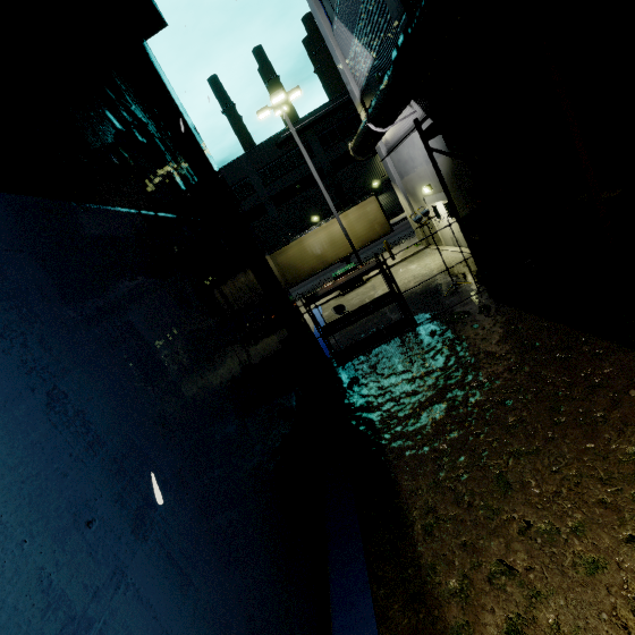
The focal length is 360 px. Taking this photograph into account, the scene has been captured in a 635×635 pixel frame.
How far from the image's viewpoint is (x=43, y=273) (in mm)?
2538

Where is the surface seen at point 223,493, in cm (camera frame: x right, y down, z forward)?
(-84, 160, 322)

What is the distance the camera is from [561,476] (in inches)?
164

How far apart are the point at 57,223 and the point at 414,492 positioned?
5156 mm

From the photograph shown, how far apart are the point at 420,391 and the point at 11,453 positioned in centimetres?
660

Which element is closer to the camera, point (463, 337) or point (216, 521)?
point (216, 521)

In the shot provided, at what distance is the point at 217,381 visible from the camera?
426 centimetres

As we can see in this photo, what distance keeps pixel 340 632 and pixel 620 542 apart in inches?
112

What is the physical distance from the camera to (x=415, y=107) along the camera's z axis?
12.9m

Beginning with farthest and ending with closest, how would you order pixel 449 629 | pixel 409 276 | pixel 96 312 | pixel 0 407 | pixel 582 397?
pixel 409 276 → pixel 582 397 → pixel 449 629 → pixel 96 312 → pixel 0 407

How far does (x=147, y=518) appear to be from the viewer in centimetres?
229

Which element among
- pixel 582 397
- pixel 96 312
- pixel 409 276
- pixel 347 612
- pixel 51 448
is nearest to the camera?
pixel 51 448

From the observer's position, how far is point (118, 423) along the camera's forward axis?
2.48m

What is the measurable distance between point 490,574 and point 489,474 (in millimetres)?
1296

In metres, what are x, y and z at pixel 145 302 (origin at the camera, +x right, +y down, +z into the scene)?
(-1.75, -0.15, 3.66)

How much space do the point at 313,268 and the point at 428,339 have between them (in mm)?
15970

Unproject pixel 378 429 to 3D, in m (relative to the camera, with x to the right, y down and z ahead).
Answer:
(1.14, 2.11, 6.80)

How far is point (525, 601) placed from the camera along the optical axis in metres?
3.25

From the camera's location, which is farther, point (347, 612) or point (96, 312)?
point (347, 612)

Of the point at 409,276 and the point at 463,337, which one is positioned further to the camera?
the point at 409,276

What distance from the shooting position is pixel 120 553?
6.53 feet

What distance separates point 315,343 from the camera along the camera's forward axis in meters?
10.2

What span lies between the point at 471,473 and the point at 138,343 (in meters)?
4.39
